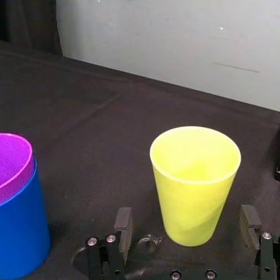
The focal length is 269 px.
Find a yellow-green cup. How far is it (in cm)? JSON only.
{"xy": [194, 190], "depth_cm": 16.7}
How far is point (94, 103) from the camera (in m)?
0.414
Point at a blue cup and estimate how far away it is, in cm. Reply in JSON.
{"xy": [0, 241], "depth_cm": 16.1}
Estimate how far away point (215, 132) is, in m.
0.208
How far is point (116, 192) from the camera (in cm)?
26.3
